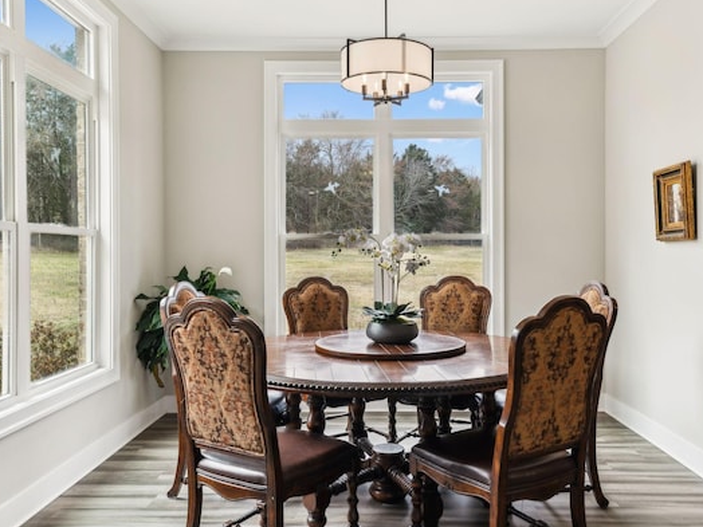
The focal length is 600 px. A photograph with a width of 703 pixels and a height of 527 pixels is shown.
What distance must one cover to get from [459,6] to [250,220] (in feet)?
7.05

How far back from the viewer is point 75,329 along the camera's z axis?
11.5 feet

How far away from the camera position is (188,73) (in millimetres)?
4649

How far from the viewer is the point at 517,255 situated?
461 centimetres

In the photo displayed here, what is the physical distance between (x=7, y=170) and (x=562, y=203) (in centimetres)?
365

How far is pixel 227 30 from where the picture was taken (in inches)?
174

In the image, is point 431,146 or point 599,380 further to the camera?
point 431,146

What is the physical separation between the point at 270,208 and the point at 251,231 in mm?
228

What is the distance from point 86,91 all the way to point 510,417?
3008 millimetres

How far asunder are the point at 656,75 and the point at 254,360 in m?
3.19

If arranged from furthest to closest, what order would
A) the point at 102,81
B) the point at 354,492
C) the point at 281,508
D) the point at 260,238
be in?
1. the point at 260,238
2. the point at 102,81
3. the point at 354,492
4. the point at 281,508

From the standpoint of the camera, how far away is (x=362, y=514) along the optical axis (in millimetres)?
2825

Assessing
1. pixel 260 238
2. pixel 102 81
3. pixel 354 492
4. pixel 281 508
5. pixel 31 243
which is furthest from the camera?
pixel 260 238

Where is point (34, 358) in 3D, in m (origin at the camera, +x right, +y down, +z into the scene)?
(-1.58, 0.48, 3.07)

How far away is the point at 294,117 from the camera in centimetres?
472

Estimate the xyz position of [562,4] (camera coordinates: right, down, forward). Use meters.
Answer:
(1.40, -1.71, 3.93)

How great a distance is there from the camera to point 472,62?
4.59 metres

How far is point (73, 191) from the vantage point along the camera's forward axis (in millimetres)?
3475

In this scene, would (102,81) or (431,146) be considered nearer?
(102,81)

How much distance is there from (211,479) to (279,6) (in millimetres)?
3046

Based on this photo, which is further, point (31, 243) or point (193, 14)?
point (193, 14)

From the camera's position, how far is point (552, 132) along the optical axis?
15.0 feet

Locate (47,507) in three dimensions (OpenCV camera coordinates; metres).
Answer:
(-1.44, 1.16, 2.92)
